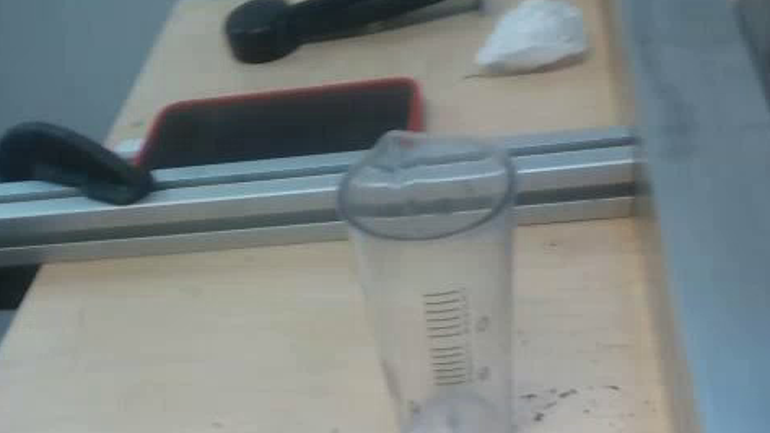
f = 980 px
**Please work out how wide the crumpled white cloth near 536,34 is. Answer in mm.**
Just about 37 mm.

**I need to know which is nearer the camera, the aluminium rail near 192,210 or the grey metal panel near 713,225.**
The grey metal panel is nearer the lens.

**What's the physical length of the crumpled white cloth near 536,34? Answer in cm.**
I'd put the crumpled white cloth near 536,34 at 5.2 cm.

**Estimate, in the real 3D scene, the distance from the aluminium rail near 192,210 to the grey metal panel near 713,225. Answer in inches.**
It's about 8.9 in.

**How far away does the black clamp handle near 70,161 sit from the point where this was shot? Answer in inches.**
I'd say 18.2 in.

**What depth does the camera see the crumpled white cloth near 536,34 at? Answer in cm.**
About 51.5 cm.

